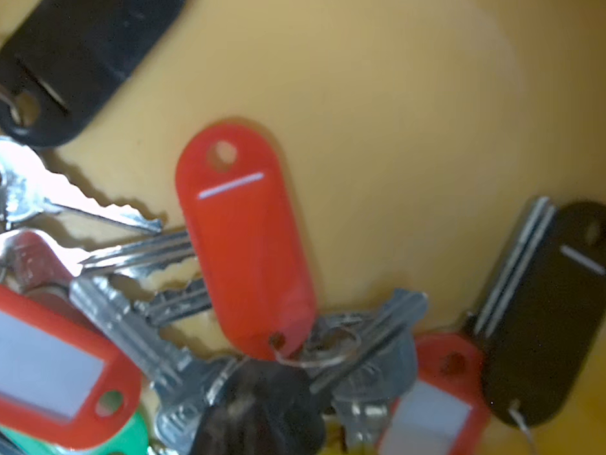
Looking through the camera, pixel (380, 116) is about 9 cm away.
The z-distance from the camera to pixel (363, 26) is 9 cm.
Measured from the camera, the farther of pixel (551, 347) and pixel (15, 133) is pixel (551, 347).
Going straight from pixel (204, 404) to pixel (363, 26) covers 8 cm.
